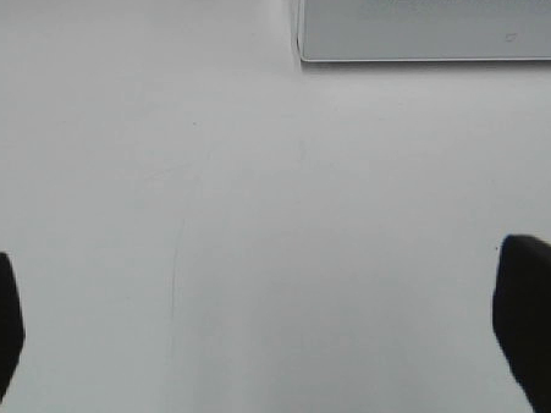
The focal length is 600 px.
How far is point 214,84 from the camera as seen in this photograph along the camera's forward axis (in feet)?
1.735

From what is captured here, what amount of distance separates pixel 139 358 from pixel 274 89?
257 mm

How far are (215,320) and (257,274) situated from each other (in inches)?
1.68

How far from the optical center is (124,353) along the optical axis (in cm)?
38.2

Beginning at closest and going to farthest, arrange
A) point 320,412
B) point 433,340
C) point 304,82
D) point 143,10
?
1. point 320,412
2. point 433,340
3. point 304,82
4. point 143,10

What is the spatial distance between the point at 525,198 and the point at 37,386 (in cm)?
35.7

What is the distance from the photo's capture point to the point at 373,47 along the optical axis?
508 millimetres

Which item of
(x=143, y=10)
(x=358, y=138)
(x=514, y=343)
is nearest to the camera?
(x=514, y=343)

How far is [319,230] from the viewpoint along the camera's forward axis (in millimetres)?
438

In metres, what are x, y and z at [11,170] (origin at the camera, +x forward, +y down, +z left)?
(0.467, -0.028, 0.206)

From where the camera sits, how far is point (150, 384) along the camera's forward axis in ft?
1.217

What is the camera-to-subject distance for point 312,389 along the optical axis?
1.217 feet

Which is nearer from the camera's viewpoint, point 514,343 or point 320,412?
point 514,343

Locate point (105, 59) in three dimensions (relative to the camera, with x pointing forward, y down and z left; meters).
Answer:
(0.548, -0.137, 0.158)

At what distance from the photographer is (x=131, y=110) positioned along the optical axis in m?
0.508

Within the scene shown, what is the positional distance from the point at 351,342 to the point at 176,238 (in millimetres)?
140

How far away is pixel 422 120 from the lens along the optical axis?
0.504 meters

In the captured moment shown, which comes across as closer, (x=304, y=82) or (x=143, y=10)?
(x=304, y=82)

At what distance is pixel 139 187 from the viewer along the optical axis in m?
0.459

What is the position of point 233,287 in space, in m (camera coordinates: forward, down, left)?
(0.409, 0.054, 0.028)

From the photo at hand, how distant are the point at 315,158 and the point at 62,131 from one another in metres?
0.210

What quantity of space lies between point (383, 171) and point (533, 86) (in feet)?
0.564

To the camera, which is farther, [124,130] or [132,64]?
[132,64]
